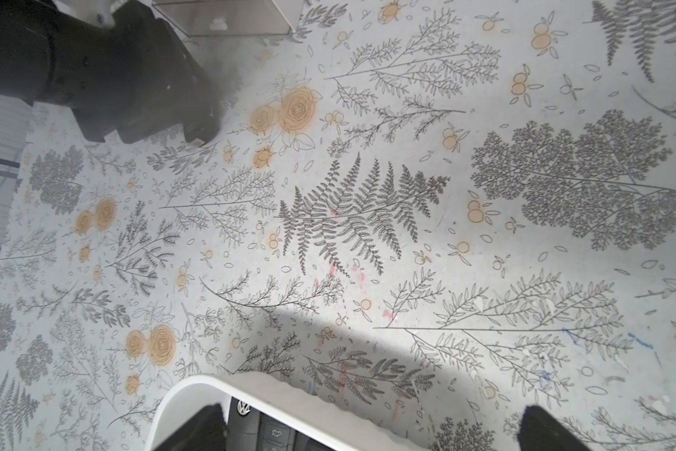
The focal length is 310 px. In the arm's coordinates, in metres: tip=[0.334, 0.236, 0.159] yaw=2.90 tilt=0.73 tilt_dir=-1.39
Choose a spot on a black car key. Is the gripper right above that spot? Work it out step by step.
Black car key: at (276, 435)
Spot straight below the gripper: (437, 358)
Offset right in the image: about -0.125 m
Offset up in the image: about -0.060 m
Image right, in the arm's axes = (cos(yaw), sin(yaw)) = (cos(2.90), sin(2.90)) = (-0.971, 0.239)
Image up, in the arm's axes = (-sin(yaw), cos(yaw)) = (-0.239, -0.971)
Move = offset right * image right + offset up * image up = -0.125 * (-0.971, 0.239) + (-0.060) * (-0.239, -0.971) = (0.136, 0.028) m
Goal = tip + move = (0.334, 0.236) + (0.136, 0.028) = (0.470, 0.264) m
Distance to move = sqrt(0.136^2 + 0.028^2) = 0.139 m
Lined up (within 0.02 m)? 0.139 >= 0.02, so no
